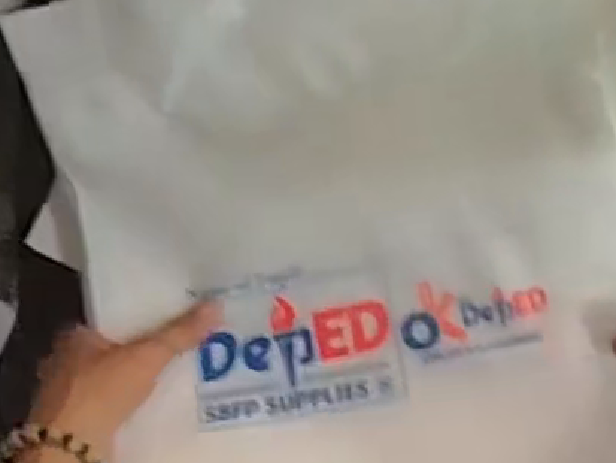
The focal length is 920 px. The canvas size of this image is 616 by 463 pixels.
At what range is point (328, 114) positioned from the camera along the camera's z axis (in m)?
0.556

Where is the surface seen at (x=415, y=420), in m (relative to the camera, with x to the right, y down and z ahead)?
(0.064, 0.110, 0.524)

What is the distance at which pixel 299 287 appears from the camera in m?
0.571

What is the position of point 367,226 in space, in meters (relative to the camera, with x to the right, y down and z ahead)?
(0.038, -0.002, 0.561)

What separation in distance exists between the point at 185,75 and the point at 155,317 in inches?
5.92

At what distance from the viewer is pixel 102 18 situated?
55.0 centimetres

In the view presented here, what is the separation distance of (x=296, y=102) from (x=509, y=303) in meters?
0.176

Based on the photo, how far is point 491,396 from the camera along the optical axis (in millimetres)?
523

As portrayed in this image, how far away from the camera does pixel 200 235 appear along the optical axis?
579 millimetres

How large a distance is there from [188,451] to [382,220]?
178 mm

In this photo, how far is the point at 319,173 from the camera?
56.3 cm

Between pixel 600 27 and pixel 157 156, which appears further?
pixel 157 156

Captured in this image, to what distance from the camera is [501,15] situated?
528 mm

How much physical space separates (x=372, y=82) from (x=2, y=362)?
0.319m

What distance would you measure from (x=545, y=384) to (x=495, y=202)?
0.112 metres

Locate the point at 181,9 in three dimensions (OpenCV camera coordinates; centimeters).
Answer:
(-7.1, -12.6, 54.8)

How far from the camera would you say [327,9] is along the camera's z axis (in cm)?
54.2

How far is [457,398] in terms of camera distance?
20.81 inches

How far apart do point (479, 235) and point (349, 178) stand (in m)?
0.085
